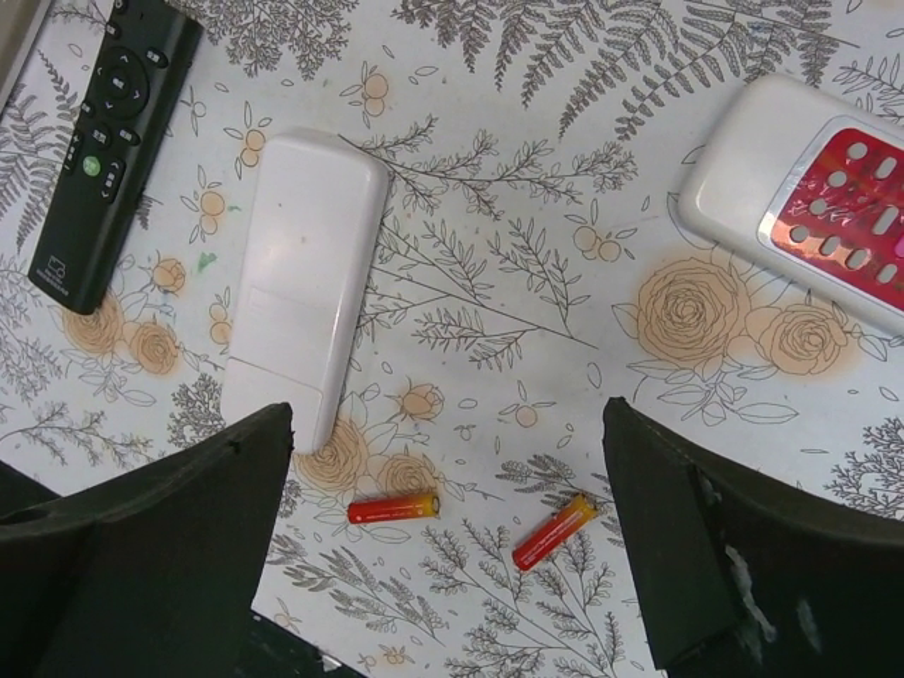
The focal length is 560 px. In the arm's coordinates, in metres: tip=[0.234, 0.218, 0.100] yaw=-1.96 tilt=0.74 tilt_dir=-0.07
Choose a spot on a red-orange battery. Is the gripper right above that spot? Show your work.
Red-orange battery: pixel (418, 504)
Where the gripper would land: (508, 356)
Offset right in the picture ~ -0.037 m
Offset up in the picture ~ -0.068 m
Picture right, in the arm's axes = (cos(yaw), sin(yaw)) = (cos(-1.96), sin(-1.96)) = (-0.379, -0.925)
Picture up, in the arm's axes = (-sin(yaw), cos(yaw)) = (0.925, -0.379)
Move = offset right * picture right + offset up * picture up = -0.037 * (-0.379, -0.925) + (-0.068) * (0.925, -0.379) = (-0.049, 0.060) m
Target = tip + move = (0.234, 0.218) + (-0.049, 0.060) = (0.185, 0.278) m
Distance to move = sqrt((-0.049)**2 + 0.060**2) = 0.077 m
Lined up (within 0.02 m)? 0.077 >= 0.02, so no
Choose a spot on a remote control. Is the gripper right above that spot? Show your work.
Remote control: pixel (795, 182)
Where the gripper would land: (508, 356)
Offset right in the picture ~ 0.097 m
Offset up in the picture ~ 0.066 m
Picture right, in the arm's axes = (cos(yaw), sin(yaw)) = (cos(-1.96), sin(-1.96)) = (-0.379, -0.925)
Picture up, in the arm's axes = (-sin(yaw), cos(yaw)) = (0.925, -0.379)
Move = offset right * picture right + offset up * picture up = 0.097 * (-0.379, -0.925) + 0.066 * (0.925, -0.379) = (0.024, -0.115) m
Target = tip + move = (0.234, 0.218) + (0.024, -0.115) = (0.258, 0.103) m
Distance to move = sqrt(0.024**2 + (-0.115)**2) = 0.117 m
Lined up (within 0.02 m)? 0.117 >= 0.02, so no
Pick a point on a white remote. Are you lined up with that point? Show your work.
White remote: pixel (321, 189)
Where the gripper would land: (508, 356)
Offset right in the picture ~ -0.073 m
Offset up in the picture ~ 0.067 m
Picture right, in the arm's axes = (cos(yaw), sin(yaw)) = (cos(-1.96), sin(-1.96)) = (-0.379, -0.925)
Picture up, in the arm's axes = (-sin(yaw), cos(yaw)) = (0.925, -0.379)
Move = offset right * picture right + offset up * picture up = -0.073 * (-0.379, -0.925) + 0.067 * (0.925, -0.379) = (0.090, 0.042) m
Target = tip + move = (0.234, 0.218) + (0.090, 0.042) = (0.324, 0.260) m
Distance to move = sqrt(0.090**2 + 0.042**2) = 0.099 m
Lined up (within 0.02 m)? 0.099 >= 0.02, so no
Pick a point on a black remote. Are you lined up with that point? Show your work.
Black remote: pixel (149, 43)
Where the gripper would land: (508, 356)
Offset right in the picture ~ -0.153 m
Offset up in the picture ~ 0.130 m
Picture right, in the arm's axes = (cos(yaw), sin(yaw)) = (cos(-1.96), sin(-1.96)) = (-0.379, -0.925)
Picture up, in the arm's axes = (-sin(yaw), cos(yaw)) = (0.925, -0.379)
Move = offset right * picture right + offset up * picture up = -0.153 * (-0.379, -0.925) + 0.130 * (0.925, -0.379) = (0.178, 0.092) m
Target = tip + move = (0.234, 0.218) + (0.178, 0.092) = (0.412, 0.310) m
Distance to move = sqrt(0.178**2 + 0.092**2) = 0.200 m
Lined up (within 0.02 m)? 0.200 >= 0.02, so no
